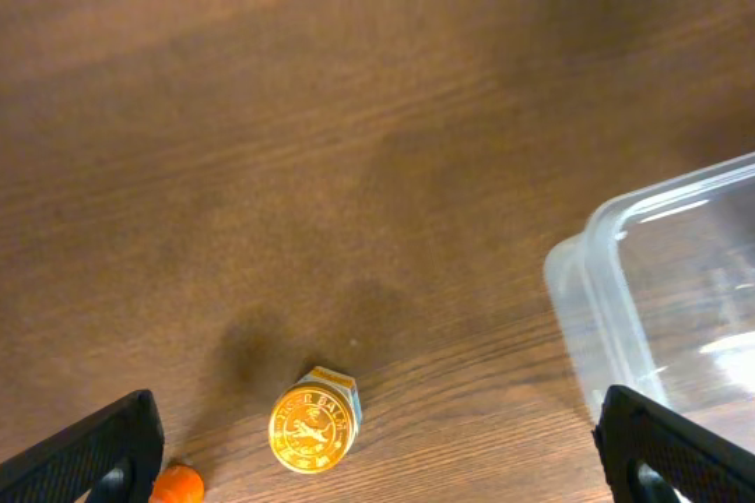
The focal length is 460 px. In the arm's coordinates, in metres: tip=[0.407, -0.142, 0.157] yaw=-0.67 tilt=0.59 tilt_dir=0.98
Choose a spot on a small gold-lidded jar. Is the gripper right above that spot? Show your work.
Small gold-lidded jar: pixel (316, 414)
Where the gripper would land: (397, 348)
Gap right in the image ≈ -0.036 m
Gap up in the image ≈ -0.026 m
Image right, in the arm's axes = (cos(yaw), sin(yaw)) = (cos(-0.67), sin(-0.67)) = (0.784, -0.621)
Image up, in the arm's axes = (-sin(yaw), cos(yaw)) = (0.621, 0.784)
Move = gap right × image right + gap up × image up = -0.036 × (0.784, -0.621) + (-0.026) × (0.621, 0.784) = (-0.044, 0.002) m
New position = tip + move = (0.407, -0.142) + (-0.044, 0.002) = (0.363, -0.140) m
Length of the move = √((-0.044)² + 0.002²) = 0.044 m
Lined up (within 0.02 m)? 0.044 ≥ 0.02, so no
